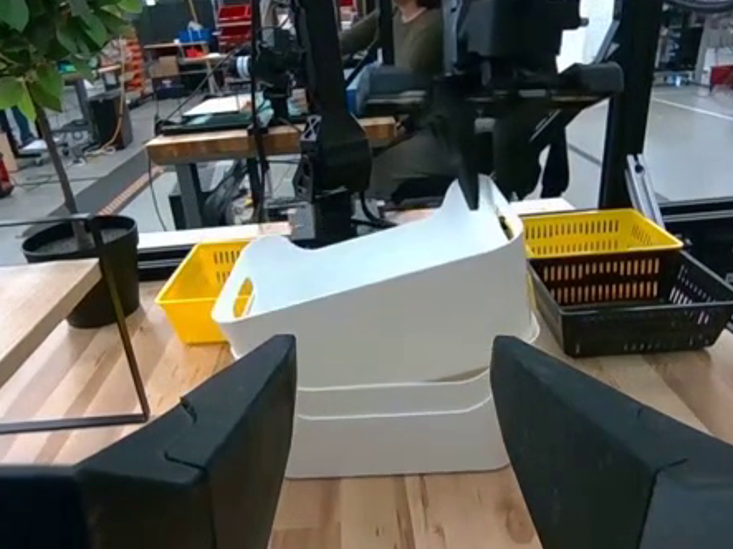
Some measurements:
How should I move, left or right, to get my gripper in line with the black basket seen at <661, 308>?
right
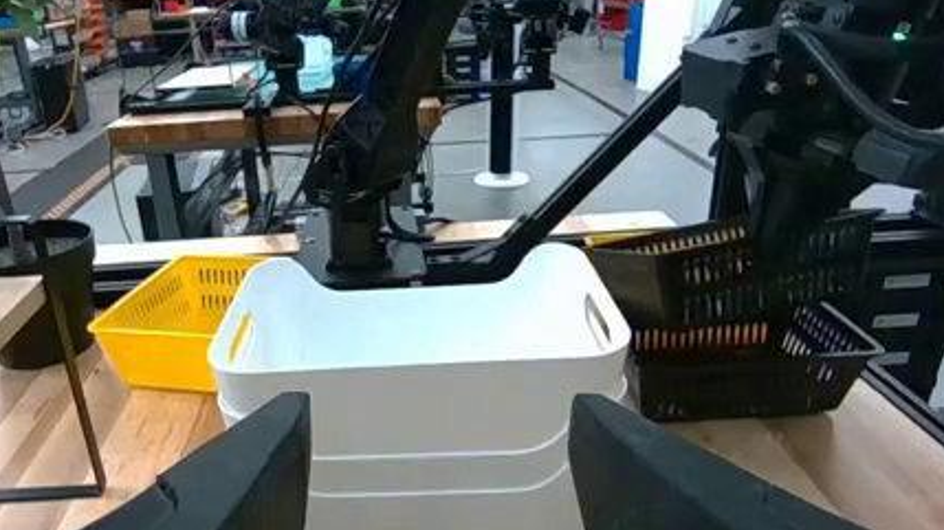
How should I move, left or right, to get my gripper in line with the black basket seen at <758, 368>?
right
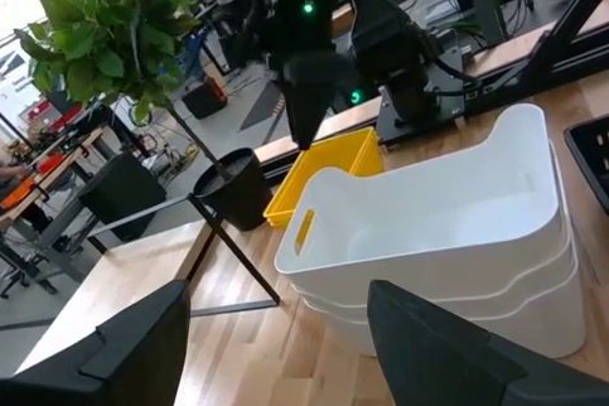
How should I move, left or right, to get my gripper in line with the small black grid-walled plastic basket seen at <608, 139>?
right
